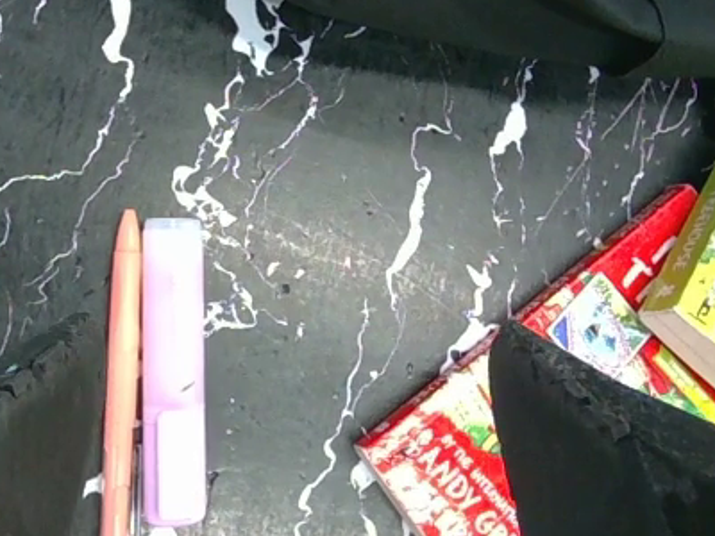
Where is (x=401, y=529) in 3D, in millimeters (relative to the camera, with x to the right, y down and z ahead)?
(18, 110, 331)

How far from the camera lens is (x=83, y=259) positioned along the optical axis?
0.295m

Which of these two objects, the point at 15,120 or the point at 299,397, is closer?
the point at 15,120

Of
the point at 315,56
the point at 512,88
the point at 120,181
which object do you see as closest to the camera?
the point at 120,181

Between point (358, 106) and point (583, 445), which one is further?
point (358, 106)

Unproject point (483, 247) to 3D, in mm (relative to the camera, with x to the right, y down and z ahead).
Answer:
(55, -9, 348)

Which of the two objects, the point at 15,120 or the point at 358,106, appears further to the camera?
the point at 358,106

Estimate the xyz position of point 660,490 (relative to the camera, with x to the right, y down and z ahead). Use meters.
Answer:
(0.031, 0.022, 0.081)

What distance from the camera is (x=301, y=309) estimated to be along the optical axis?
321 millimetres

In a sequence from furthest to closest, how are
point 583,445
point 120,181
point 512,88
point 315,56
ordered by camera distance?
point 512,88, point 315,56, point 120,181, point 583,445

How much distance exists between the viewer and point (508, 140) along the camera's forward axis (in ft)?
1.162

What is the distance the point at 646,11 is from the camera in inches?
10.99

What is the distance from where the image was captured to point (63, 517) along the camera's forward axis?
0.123 metres

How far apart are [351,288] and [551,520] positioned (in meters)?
0.217

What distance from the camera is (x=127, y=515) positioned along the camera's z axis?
291mm

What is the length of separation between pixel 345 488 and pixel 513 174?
6.18 inches

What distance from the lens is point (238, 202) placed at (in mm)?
314

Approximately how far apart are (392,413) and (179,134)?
14.6cm

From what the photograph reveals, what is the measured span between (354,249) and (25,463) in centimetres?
23.1

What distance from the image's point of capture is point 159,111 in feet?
1.003

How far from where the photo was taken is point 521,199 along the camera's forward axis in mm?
355

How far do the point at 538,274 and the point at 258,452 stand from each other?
148mm

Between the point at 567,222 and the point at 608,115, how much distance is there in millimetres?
57
